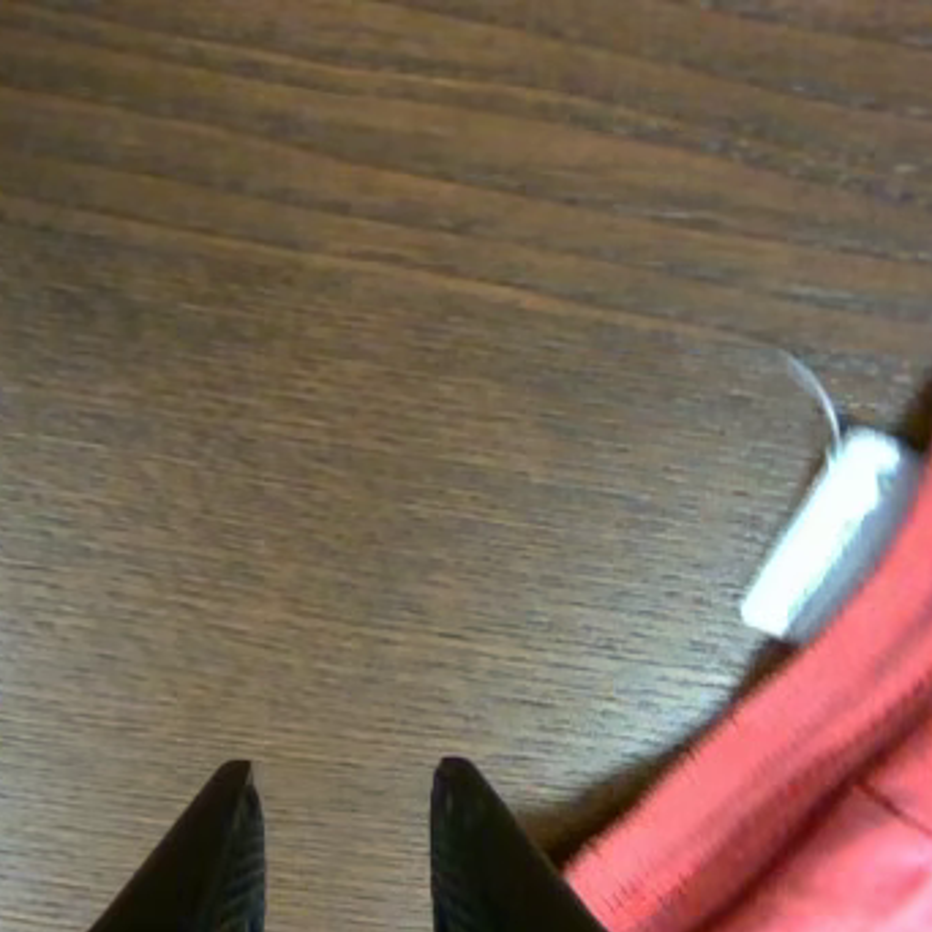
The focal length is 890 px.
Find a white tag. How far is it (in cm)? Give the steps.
Pixel: (832, 543)
Endpoints: (774, 635), (897, 442)
Size in pixels = sqrt((897 - 774)^2 + (635 - 442)^2) = 229 px
True size: about 3.3 cm
Distance from the camera = focal length * true size / size in pixels = 890 * 3.3 / 229 = 12.8 cm
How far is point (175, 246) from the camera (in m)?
0.121
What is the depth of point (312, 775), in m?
0.148
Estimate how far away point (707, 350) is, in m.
0.122
